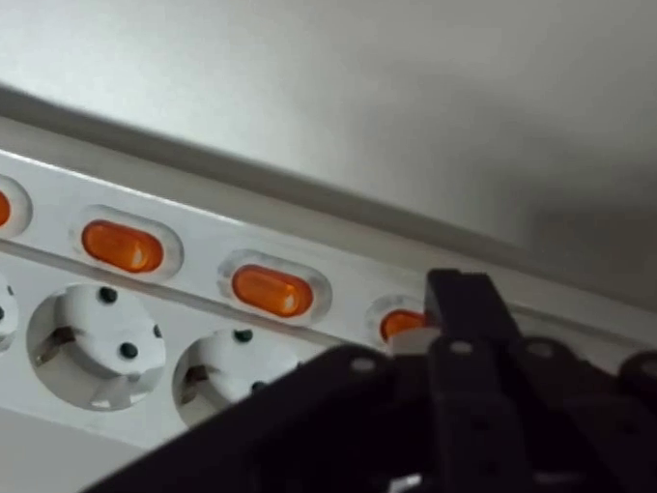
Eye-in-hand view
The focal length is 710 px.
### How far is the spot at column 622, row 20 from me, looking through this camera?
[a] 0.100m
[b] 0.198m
[b]

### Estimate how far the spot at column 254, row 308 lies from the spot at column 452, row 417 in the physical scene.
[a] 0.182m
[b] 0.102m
[b]

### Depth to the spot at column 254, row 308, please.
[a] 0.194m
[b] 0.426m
[a]

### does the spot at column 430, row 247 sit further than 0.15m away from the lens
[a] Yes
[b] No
[a]

